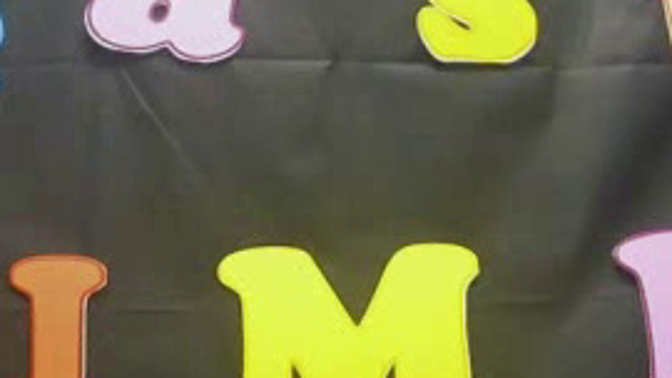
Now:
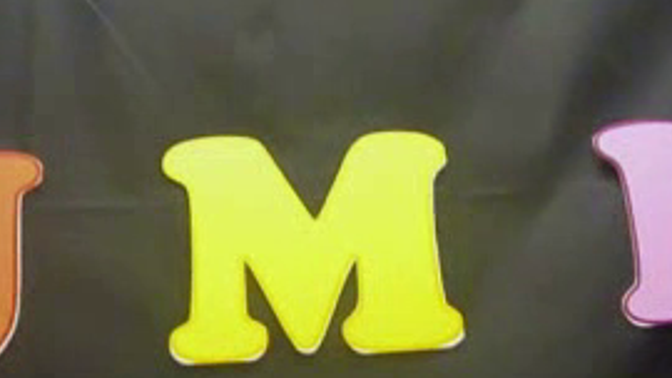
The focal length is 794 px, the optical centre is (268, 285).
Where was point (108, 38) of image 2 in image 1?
[167, 148]
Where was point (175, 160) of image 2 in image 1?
[229, 268]
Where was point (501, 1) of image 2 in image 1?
[533, 114]
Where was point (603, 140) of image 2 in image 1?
[624, 251]
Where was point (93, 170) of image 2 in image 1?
[153, 275]
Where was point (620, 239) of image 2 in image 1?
[638, 343]
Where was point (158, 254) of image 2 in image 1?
[212, 355]
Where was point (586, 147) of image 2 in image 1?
[608, 257]
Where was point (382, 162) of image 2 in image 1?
[419, 272]
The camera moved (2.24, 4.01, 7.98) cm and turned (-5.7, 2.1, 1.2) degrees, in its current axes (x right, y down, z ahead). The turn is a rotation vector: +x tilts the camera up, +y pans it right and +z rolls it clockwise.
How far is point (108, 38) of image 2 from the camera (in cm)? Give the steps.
In image 1: (167, 148)
Lens distortion: too large to triangulate
Estimated depth ≈ 92.9 cm
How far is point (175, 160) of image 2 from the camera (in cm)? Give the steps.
In image 1: (229, 268)
Lens distortion: too large to triangulate
Estimated depth ≈ 91.0 cm
